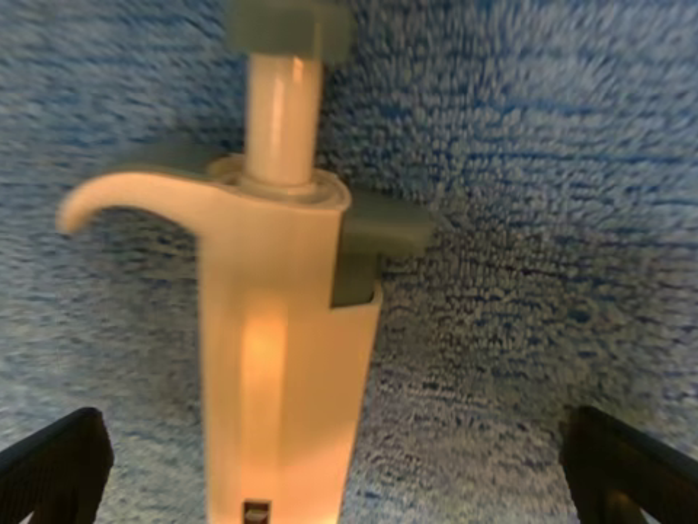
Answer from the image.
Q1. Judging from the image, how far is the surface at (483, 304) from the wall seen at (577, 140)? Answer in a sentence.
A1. I can't see the wall here.

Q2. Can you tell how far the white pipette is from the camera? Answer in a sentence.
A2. The distance between the lens and the white pipette is 74 mm.

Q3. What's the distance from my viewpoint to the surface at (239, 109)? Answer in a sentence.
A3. From the viewpoint of this photo, the surface at (239, 109) is 87 mm away.

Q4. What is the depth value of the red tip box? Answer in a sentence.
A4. I'd need a view that shows the red tip box, and this one doesn't.

